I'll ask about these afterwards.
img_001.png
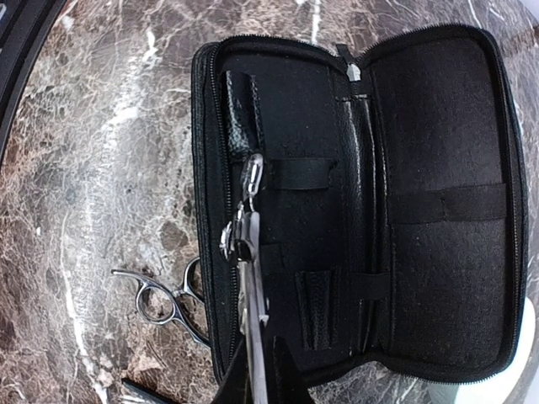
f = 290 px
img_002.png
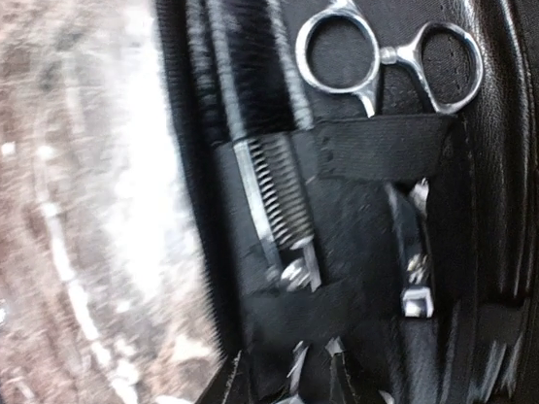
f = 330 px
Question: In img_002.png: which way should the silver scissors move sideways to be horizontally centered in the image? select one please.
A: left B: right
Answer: A

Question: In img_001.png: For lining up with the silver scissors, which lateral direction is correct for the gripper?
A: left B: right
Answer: A

